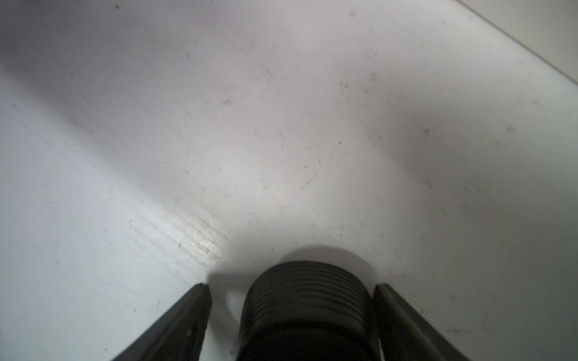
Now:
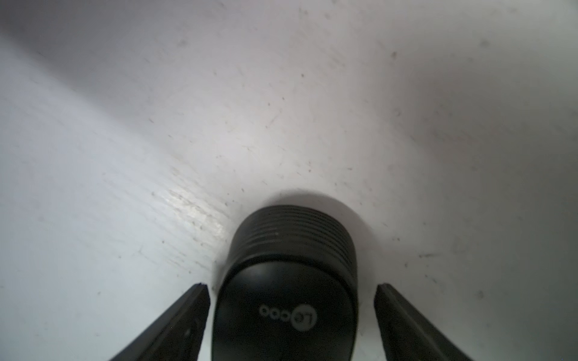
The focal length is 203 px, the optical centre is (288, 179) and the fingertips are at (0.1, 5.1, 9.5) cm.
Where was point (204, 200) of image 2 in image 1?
[231, 256]
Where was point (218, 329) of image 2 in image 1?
out of view
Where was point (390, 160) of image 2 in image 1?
[421, 231]
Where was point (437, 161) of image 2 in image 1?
[466, 234]
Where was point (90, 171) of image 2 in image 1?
[116, 217]
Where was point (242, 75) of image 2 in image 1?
[282, 136]
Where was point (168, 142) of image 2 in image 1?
[201, 195]
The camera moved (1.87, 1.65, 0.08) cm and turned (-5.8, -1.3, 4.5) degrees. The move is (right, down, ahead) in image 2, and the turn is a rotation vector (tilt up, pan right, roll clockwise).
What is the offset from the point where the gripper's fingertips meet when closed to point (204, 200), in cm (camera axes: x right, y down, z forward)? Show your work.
In image 1: (231, 256)
Lens distortion: small
With the camera's turn undone = (231, 256) rotated by (5.8, 1.3, -4.5) degrees = (243, 237)
Parallax in x = 243 − 204 = 39 px
Pixels from centre = 243 − 288 = -45 px
Depth = (focal length × move right − pixels from centre × move ahead) ÷ parallax = (203 × 1.87 − (-45) × 0.08) ÷ 39 = (379.61 − (-3.6)) ÷ 39 = 383.21 ÷ 39 = 9.8 cm
Right of the camera = (x − centre x) × depth ÷ focal length = (204 − 288) × 9.8 ÷ 203 = -4.1 cm
Down from the camera = (y − centre y) × depth ÷ focal length = (200 − 179) × 9.8 ÷ 203 = 1.0 cm
From the fingertips = (right, down, depth) − fingertips = (-4.1, 1.0, 9.8) − (0.1, 5.1, 9.5) = (-4.2, -4.1, 0.3) cm
Would closing now pinch that exact spot? no
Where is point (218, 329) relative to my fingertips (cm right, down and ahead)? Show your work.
In image 1: out of view, so can't triangulate
Estimated depth ≈ 8.1 cm
Right of the camera ≈ -2.8 cm
Down from the camera ≈ 5.6 cm
From the fingertips = (right, down, depth) − fingertips = (-2.8, 5.6, 8.1) − (0.1, 5.1, 9.5) = (-2.9, 0.5, -1.4) cm
Would closing now pinch that exact spot? maybe
